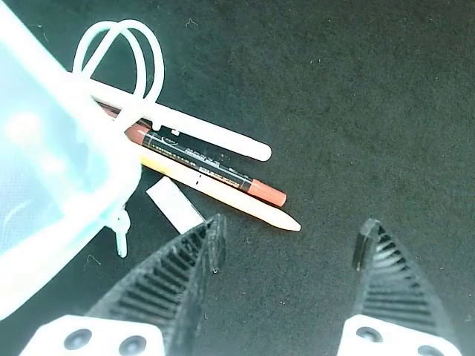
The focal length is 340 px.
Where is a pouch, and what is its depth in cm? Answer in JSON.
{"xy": [44, 170], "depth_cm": 22.1}
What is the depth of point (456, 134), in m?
0.256
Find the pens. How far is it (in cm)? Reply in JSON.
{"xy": [208, 169], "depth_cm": 22.3}
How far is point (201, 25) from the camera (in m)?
0.245
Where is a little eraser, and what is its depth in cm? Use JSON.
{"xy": [174, 204], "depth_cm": 21.8}
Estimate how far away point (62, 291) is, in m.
0.218
